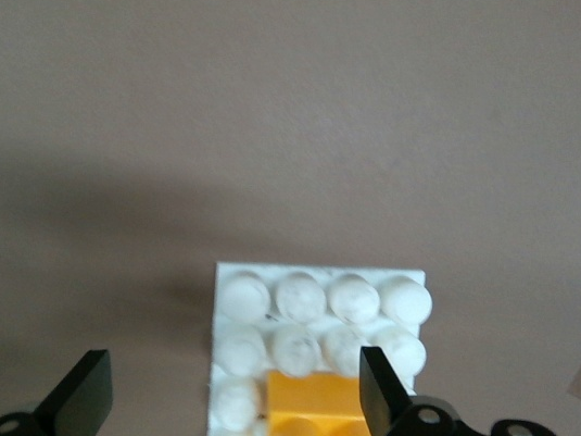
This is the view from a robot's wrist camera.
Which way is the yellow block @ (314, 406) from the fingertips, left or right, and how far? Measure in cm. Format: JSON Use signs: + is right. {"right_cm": 3.7}
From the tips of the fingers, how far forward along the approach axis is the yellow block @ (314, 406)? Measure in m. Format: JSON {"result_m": 0.053}
